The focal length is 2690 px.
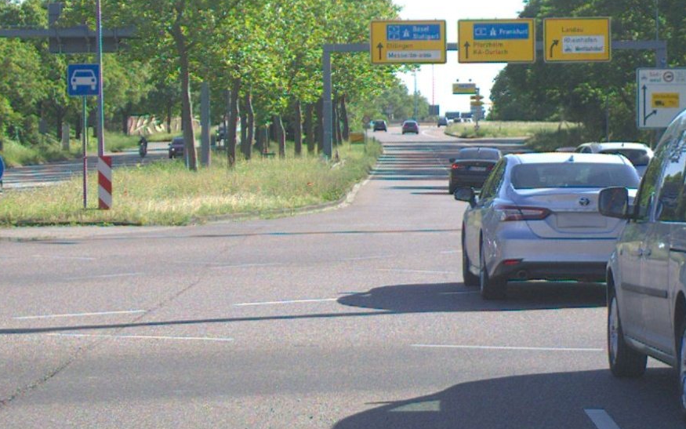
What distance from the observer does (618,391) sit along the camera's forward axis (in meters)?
16.8

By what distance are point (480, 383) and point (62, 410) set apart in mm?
3065

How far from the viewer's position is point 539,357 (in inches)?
763

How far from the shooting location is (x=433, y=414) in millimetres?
15444

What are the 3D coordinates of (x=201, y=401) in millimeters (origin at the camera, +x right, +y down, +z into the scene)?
(-843, 1108, 16091)

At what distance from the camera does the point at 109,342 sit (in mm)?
20488

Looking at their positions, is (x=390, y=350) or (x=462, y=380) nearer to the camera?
(x=462, y=380)

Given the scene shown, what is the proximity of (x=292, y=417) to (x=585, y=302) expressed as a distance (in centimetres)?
1100

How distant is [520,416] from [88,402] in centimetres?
261

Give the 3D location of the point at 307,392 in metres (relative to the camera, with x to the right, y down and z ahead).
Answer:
(-0.22, 1.09, 16.65)

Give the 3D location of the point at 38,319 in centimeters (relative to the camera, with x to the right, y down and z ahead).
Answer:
(-263, 90, 2320)

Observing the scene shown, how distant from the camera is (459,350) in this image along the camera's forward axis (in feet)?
65.1

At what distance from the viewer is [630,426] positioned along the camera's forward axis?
1480 centimetres

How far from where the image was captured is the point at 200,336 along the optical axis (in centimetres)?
2109

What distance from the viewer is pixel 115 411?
15.6 meters

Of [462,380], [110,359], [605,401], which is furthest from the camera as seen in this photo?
[110,359]

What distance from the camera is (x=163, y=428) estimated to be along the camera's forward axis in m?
14.5

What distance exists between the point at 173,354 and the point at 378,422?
15.6 ft

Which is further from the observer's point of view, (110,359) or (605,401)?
(110,359)

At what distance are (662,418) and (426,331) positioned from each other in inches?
270

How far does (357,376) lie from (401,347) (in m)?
2.33

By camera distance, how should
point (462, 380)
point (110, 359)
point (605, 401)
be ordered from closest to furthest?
point (605, 401), point (462, 380), point (110, 359)
